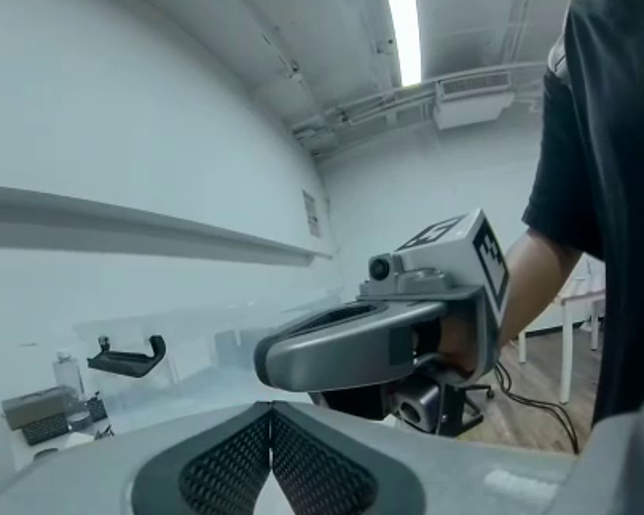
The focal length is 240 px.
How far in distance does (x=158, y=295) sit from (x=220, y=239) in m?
0.62

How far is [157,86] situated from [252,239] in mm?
1152

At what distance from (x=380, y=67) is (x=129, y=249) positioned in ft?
9.33

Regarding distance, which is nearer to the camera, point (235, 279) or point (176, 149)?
point (176, 149)

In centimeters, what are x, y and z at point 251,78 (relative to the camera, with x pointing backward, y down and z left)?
(-197.0, -170.9, 59.4)

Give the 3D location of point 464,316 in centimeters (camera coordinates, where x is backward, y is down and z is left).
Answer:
(-13.6, 3.3, -8.6)

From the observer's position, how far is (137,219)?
898 mm

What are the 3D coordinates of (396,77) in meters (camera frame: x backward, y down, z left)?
(-2.437, -2.018, -0.892)

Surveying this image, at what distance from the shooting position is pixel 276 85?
211.9 centimetres

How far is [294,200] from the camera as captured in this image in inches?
95.43

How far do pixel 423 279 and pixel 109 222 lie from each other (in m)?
1.19

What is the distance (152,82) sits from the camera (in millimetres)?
961

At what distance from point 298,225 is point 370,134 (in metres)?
1.93

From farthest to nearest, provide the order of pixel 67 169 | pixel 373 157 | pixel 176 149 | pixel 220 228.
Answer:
pixel 373 157 > pixel 220 228 > pixel 176 149 > pixel 67 169

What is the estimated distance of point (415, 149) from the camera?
317.2 centimetres

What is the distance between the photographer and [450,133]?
3.04 meters

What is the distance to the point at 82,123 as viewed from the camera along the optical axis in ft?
1.98

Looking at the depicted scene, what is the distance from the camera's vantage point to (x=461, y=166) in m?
2.98

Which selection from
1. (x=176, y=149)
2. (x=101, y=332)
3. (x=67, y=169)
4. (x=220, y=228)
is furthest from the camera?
(x=220, y=228)

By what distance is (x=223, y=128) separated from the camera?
1.52m

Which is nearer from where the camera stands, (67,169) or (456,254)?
(456,254)

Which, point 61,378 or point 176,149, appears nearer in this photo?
point 61,378

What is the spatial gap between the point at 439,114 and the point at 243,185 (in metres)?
2.65
